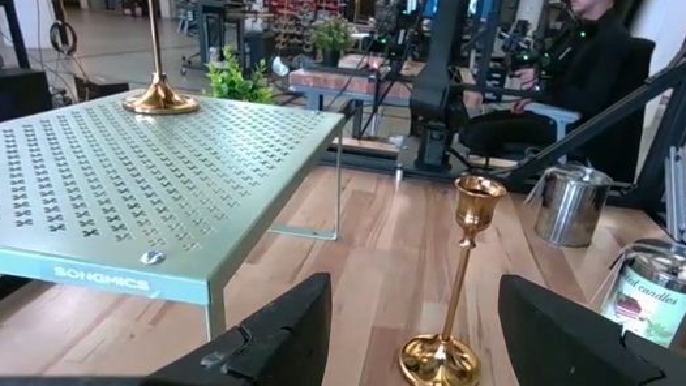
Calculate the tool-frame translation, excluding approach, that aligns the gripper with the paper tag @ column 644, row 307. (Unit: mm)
Right by 216 mm, down by 130 mm
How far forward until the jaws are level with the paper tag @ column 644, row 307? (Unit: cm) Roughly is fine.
22 cm
